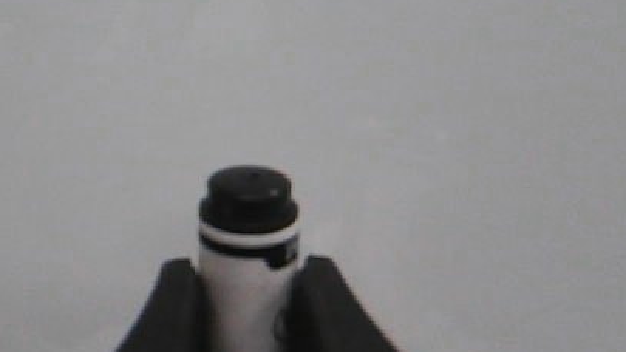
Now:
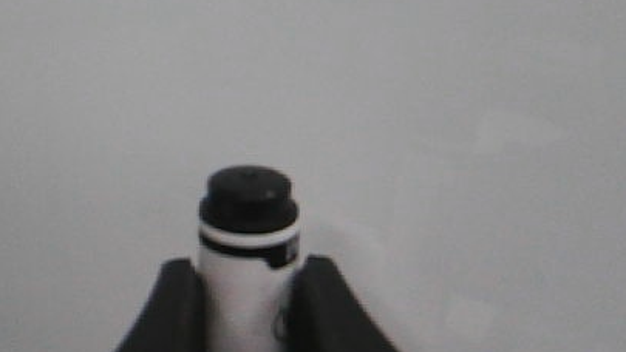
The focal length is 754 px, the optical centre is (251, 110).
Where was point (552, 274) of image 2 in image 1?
out of view
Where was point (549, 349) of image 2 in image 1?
out of view
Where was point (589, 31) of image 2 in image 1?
hidden
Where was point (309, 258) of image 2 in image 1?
on the gripper
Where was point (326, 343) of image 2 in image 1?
on the gripper
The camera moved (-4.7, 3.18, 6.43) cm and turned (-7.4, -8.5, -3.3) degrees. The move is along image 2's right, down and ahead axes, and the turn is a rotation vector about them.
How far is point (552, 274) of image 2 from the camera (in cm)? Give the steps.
Same point in image 1: out of view, so can't triangulate
Depth by eye ≈ 12.5 cm
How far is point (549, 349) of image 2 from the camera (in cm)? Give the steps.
Same point in image 1: out of view, so can't triangulate
Depth by eye ≈ 12.7 cm
